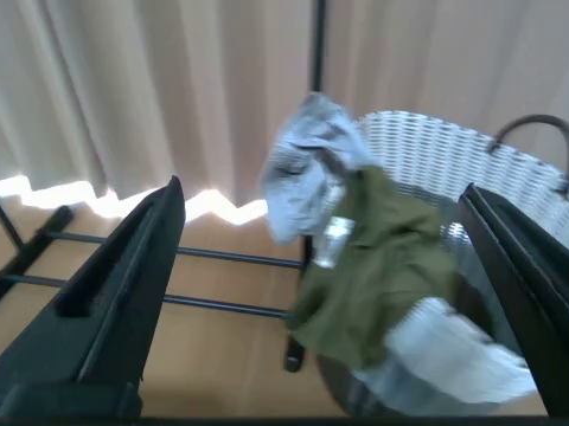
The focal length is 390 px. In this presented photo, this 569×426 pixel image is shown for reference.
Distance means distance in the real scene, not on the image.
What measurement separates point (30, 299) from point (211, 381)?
410 millimetres

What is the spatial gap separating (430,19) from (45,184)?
3.286 feet

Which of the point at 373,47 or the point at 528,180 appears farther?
the point at 373,47

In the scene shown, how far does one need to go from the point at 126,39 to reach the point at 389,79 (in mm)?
556

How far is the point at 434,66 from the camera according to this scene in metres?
0.82

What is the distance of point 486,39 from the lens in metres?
0.78

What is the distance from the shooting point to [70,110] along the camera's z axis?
880 millimetres

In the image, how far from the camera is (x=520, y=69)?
2.635 ft

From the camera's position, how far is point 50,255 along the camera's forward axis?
0.86 metres

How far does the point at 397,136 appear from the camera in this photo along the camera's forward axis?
60.5 centimetres

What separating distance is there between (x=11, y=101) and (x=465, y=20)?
99.9 cm

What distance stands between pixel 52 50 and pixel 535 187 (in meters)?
0.91

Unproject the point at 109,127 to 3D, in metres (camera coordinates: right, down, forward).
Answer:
(-0.414, -0.204, 0.922)

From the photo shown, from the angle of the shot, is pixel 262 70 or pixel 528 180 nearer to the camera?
pixel 528 180

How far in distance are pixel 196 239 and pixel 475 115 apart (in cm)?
71.6

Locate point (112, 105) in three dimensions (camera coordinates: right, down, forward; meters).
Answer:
(-0.391, -0.244, 0.883)

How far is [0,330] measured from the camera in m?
0.73

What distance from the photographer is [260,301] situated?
79.5 centimetres

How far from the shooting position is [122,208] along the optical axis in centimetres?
100.2

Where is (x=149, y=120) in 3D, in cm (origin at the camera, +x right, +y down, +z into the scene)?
(-31.0, -21.6, 89.9)
